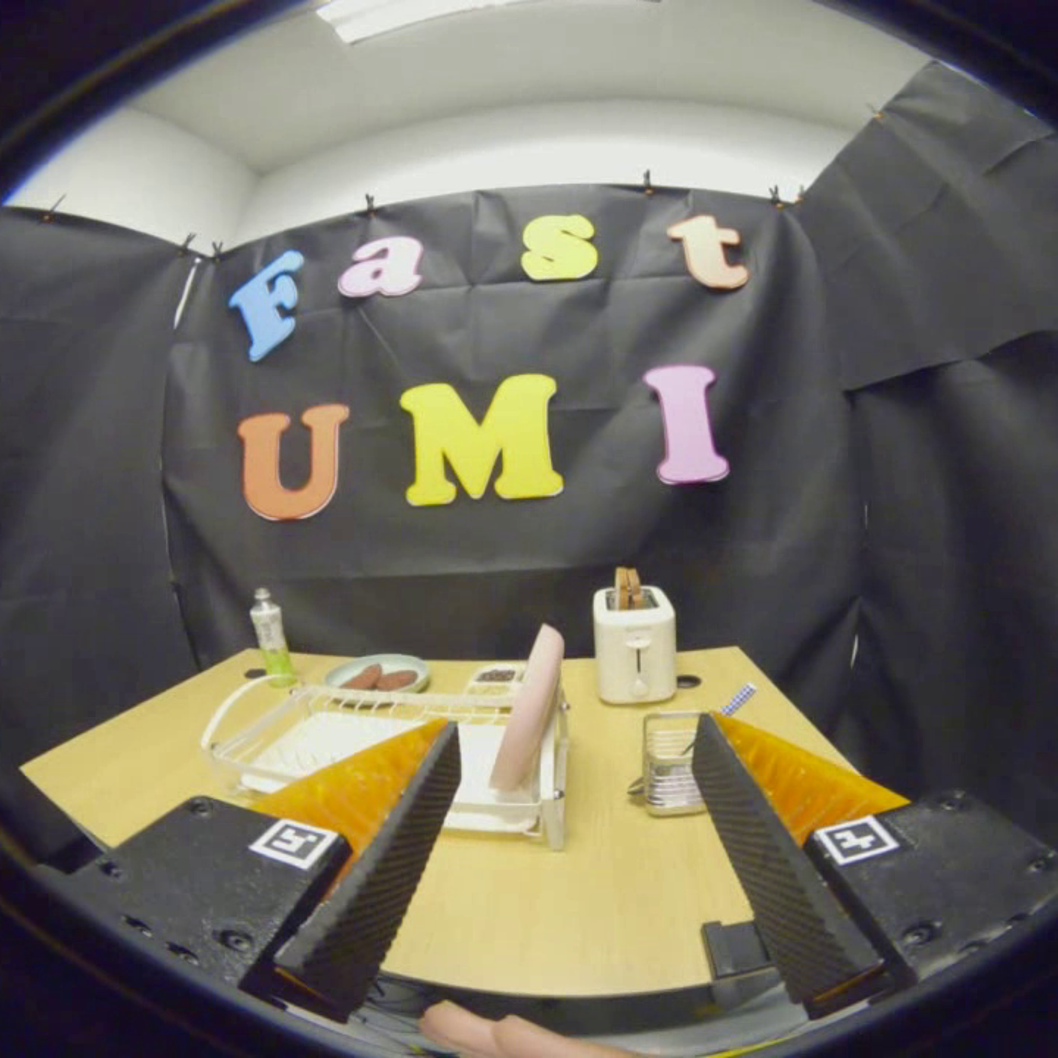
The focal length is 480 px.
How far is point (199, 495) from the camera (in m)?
0.889
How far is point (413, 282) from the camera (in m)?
0.940
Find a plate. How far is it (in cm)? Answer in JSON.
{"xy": [528, 709], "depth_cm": 36.2}
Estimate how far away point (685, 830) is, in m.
0.358
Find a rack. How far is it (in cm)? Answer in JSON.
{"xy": [331, 735], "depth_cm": 53.3}
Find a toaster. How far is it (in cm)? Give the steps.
Location: (635, 645)
Endpoints: (594, 646), (674, 642)
Apparent size = √((674 - 594)² + (646 - 642)²) = 80 px
True size ≈ 12.0 cm
Distance from the camera = focal length · true size / apparent size = 480 · 12.0 / 80 = 72.0 cm
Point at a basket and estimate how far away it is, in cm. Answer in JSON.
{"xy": [669, 764], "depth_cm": 40.3}
